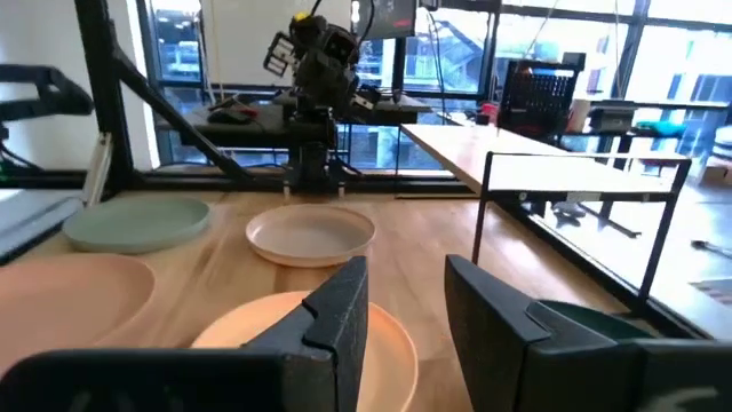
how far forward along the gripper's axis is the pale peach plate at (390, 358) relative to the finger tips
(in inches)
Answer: Around 6.6 in.
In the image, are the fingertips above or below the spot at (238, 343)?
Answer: Above.
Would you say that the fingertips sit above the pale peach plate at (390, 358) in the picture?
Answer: Yes.
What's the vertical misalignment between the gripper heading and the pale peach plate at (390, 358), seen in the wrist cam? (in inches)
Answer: 7.4 in down.
